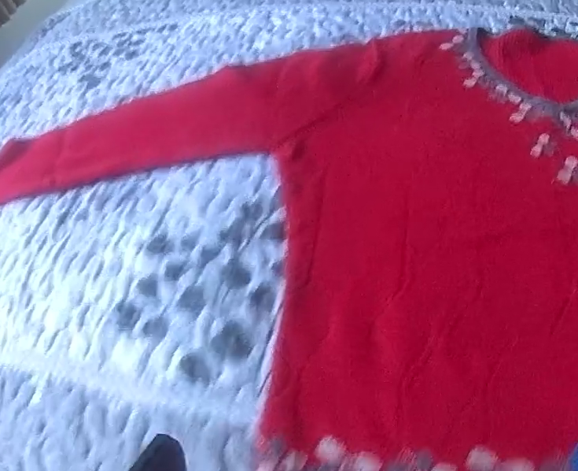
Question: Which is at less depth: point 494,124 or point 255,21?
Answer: point 494,124

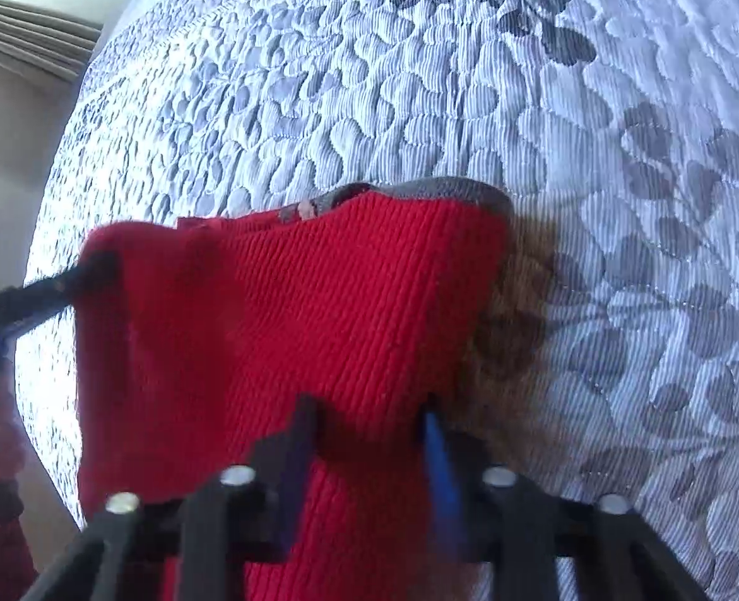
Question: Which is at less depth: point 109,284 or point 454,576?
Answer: point 454,576

